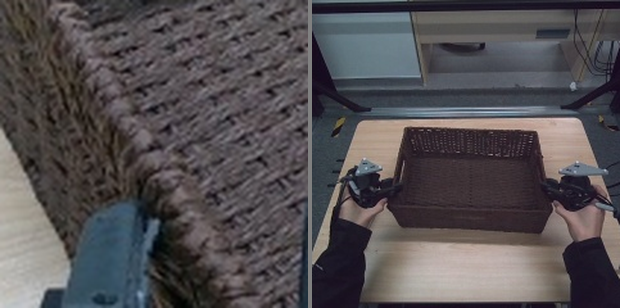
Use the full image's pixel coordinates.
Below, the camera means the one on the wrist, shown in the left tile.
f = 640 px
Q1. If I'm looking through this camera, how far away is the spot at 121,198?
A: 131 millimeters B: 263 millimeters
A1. A: 131 millimeters

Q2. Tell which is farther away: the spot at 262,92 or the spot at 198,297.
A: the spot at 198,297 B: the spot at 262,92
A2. B: the spot at 262,92

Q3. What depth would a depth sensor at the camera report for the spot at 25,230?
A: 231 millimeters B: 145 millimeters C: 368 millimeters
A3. A: 231 millimeters

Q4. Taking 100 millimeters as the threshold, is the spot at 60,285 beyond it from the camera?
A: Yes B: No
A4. A: Yes

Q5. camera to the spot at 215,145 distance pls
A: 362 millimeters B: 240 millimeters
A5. B: 240 millimeters

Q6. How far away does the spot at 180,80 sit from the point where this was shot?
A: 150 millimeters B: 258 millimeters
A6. B: 258 millimeters

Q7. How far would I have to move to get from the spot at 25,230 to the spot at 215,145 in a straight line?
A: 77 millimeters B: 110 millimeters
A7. A: 77 millimeters

